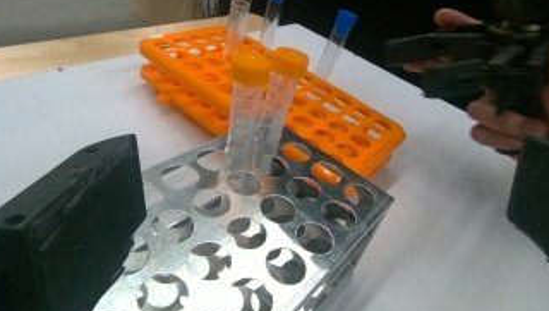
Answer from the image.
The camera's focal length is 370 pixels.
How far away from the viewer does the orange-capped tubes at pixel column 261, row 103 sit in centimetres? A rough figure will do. 21 centimeters
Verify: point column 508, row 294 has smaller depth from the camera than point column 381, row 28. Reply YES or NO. YES
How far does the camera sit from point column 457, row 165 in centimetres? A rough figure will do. 40 centimeters
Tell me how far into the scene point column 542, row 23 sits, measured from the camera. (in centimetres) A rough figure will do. 27 centimeters
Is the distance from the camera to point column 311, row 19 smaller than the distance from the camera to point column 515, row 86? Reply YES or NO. NO
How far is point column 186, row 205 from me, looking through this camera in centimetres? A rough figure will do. 18 centimeters
